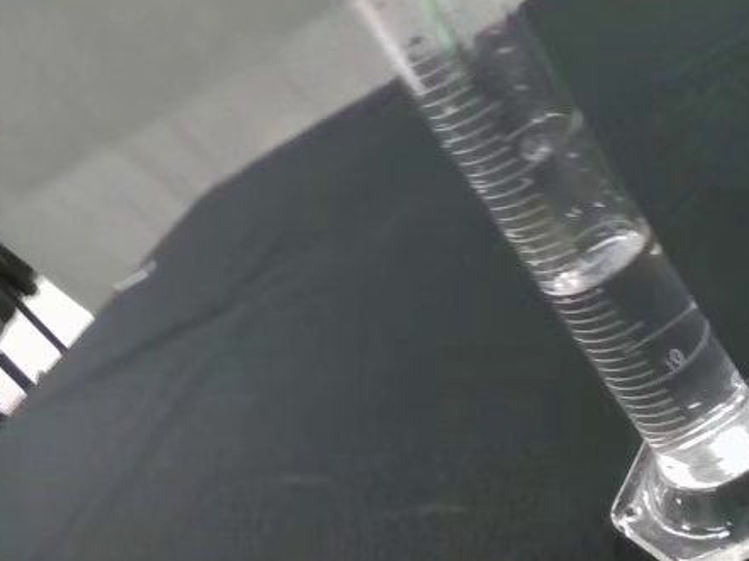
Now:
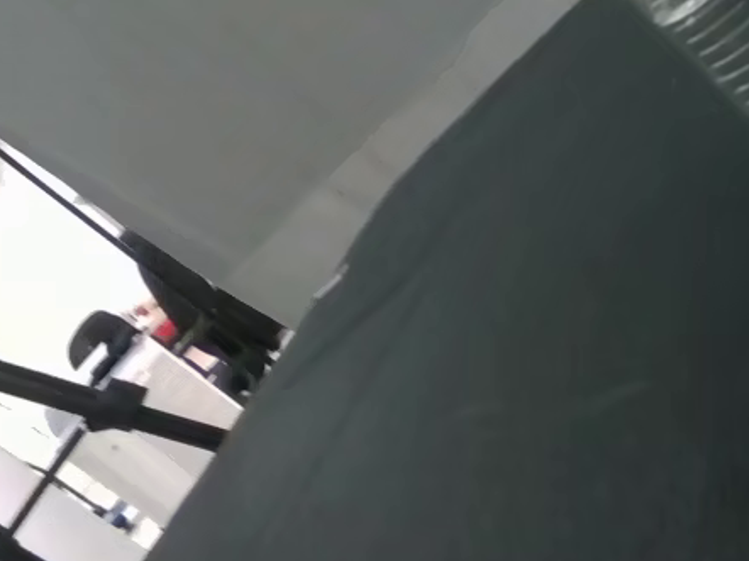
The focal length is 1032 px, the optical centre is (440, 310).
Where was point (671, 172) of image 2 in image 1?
[494, 296]
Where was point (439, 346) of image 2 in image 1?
[256, 398]
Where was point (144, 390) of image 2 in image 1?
out of view
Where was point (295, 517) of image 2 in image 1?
[89, 542]
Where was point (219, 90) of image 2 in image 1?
[26, 33]
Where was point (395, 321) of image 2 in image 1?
[208, 351]
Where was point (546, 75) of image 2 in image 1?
[381, 130]
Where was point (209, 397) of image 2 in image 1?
out of view
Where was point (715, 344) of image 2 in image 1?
[519, 488]
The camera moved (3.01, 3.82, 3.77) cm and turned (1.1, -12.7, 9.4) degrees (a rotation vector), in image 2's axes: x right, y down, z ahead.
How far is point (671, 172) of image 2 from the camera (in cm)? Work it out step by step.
Match in image 1: (494, 296)
Lens distortion: small
Corrected for the turn = (494, 296) rotated by (-1.1, 12.7, -9.4) degrees = (727, 287)
Shift in y = 287 − 172 = 115 px
Pixels from centre = 287 − 310 = -23 px
Depth = (focal length × move down − pixels from centre × move ahead) ÷ shift = (1032 × 3.82 − (-23) × 3.77) ÷ 115 = (3942.24 − (-86.71)) ÷ 115 = 4028.95 ÷ 115 = 35.0 cm
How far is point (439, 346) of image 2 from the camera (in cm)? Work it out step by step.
Match in image 1: (256, 398)
Lens distortion: small
Corrected for the turn = (256, 398) rotated by (-1.1, 12.7, -9.4) degrees = (504, 427)
Shift in y = 427 − 346 = 81 px
Pixels from centre = 427 − 310 = 117 px
Depth = (focal length × move down − pixels from centre × move ahead) ÷ shift = (1032 × 3.82 − 117 × 3.77) ÷ 81 = (3942.24 − 441.09) ÷ 81 = 3501.15 ÷ 81 = 43.2 cm
